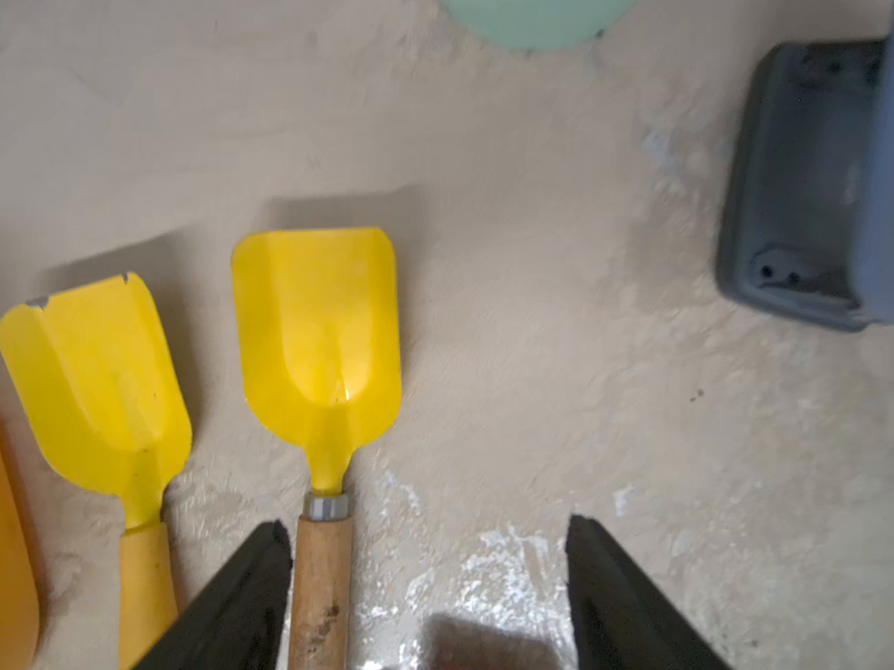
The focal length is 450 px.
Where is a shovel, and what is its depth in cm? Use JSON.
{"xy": [81, 342], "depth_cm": 20.2}
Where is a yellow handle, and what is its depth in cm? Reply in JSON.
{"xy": [148, 602], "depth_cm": 18.9}
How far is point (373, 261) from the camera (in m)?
0.189
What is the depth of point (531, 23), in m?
0.201
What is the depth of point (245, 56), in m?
0.226
